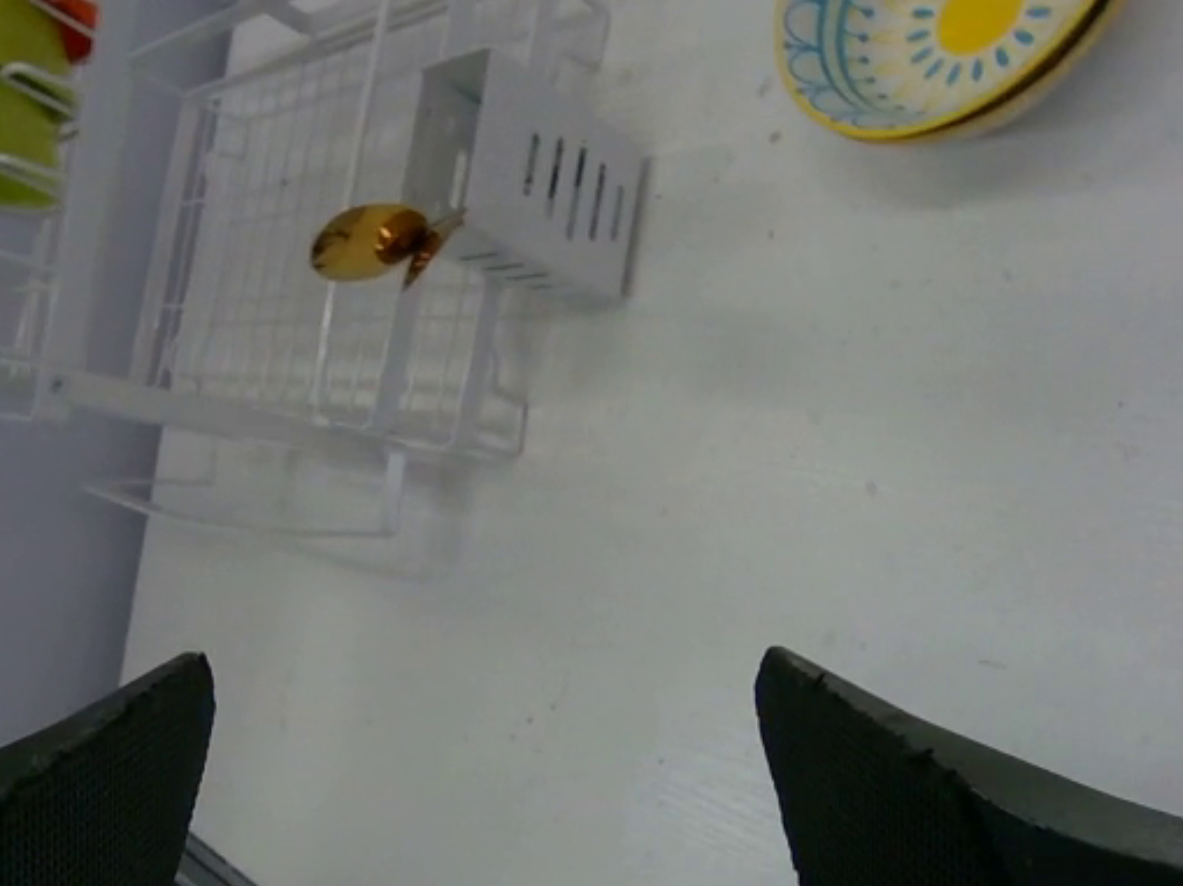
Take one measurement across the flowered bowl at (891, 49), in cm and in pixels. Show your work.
True size ≈ 10.2 cm
Edges: (779, 51), (1056, 51)
Size in pixels = 1056 - 779 = 277 px
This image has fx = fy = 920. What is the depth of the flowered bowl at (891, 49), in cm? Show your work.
Depth = focal length × true size / size in pixels = 920 × 10.2 / 277 = 33.9 cm
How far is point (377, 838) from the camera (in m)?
0.565
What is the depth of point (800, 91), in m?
0.350
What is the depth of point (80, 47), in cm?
40.0
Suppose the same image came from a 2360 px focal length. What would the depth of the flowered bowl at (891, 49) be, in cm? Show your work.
Depth = focal length × true size / size in pixels = 2360 × 10.2 / 277 = 86.9 cm
